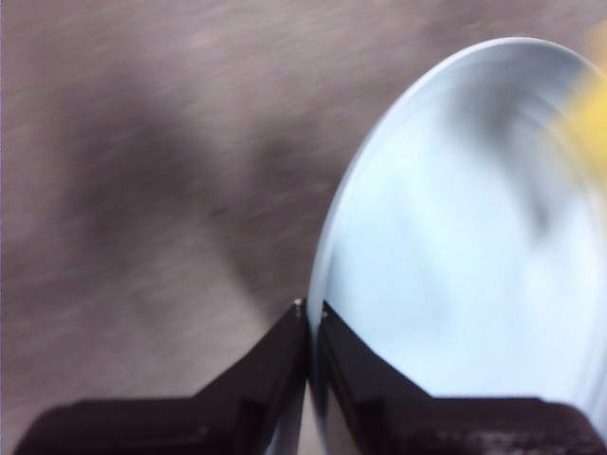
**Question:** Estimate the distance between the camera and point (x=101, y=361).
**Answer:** About 21.8 cm.

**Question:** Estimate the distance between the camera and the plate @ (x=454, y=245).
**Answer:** The camera is 16.9 cm from the plate @ (x=454, y=245).

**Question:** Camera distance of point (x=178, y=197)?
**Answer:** Point (x=178, y=197) sits about 24.0 cm away.

